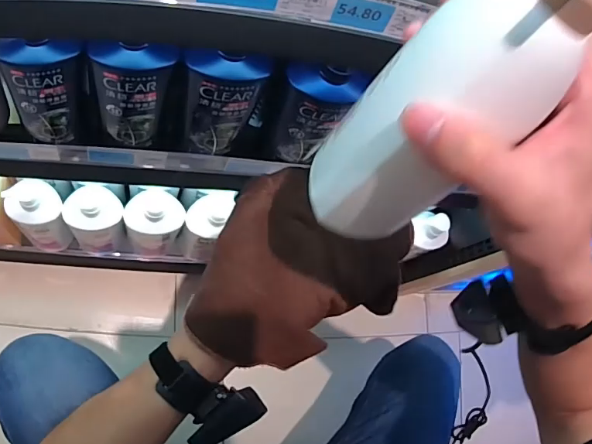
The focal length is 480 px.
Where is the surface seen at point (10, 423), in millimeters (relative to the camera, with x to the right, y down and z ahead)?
(-275, 203, 375)

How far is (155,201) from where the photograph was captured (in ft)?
2.163

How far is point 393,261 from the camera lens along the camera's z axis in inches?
16.32

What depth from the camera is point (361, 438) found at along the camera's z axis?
67.0 centimetres

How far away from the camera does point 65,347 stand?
1.340ft

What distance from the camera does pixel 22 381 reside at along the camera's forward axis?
37.0 centimetres

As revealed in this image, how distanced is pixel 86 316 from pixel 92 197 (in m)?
0.350

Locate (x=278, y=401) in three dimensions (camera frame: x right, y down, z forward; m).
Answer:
(-0.030, 0.371, 0.933)

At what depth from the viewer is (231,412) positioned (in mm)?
373

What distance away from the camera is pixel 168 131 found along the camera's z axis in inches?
20.37

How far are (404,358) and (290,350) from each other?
39.8cm

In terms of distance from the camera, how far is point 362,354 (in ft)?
3.414

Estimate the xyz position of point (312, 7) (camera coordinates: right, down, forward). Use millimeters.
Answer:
(13, -149, 308)

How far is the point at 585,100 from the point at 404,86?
83 millimetres

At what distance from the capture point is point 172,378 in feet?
1.172
